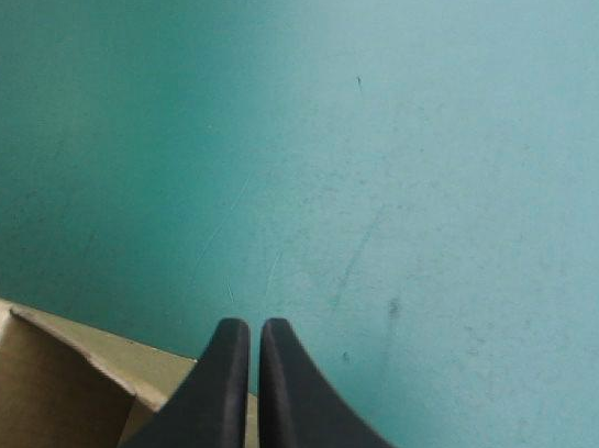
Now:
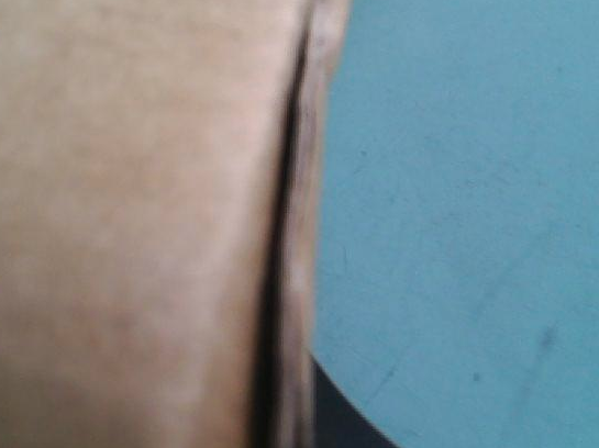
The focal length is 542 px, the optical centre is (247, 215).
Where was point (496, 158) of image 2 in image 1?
[324, 172]
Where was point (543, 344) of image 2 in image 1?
[391, 312]
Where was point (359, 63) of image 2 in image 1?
[203, 130]
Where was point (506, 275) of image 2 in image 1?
[351, 266]
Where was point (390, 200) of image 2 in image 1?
[251, 235]
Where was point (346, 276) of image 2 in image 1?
[231, 306]
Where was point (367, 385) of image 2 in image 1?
hidden
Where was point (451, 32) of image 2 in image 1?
[268, 77]
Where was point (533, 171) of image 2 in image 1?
[356, 173]
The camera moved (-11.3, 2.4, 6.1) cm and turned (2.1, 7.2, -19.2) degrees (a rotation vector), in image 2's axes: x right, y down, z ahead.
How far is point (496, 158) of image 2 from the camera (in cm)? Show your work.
In image 1: (324, 172)
Lens distortion: small
With the camera's turn undone = (324, 172) rotated by (-2.1, -7.2, 19.2) degrees = (263, 208)
Parallax in x = 263 - 496 = -233 px
Pixels from centre = 263 - 247 = 16 px
Depth = (focal length * move right - pixels from centre * move ahead) / parallax = (542 * (-11.3) - 16 * 6.1) / (-233) = (-6124.6 - 97.6) / (-233) = -6222.2 / (-233) = 26.7 cm
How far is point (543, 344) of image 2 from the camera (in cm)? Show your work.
In image 1: (391, 312)
Lens distortion: small
With the camera's turn undone = (391, 312) rotated by (-2.1, -7.2, 19.2) degrees = (280, 360)
Parallax in x = 280 - 543 = -263 px
Pixels from centre = 280 - 247 = 33 px
Depth = (focal length * move right - pixels from centre * move ahead) / parallax = (542 * (-11.3) - 33 * 6.1) / (-263) = (-6124.6 - 201.3) / (-263) = -6325.9 / (-263) = 24.1 cm
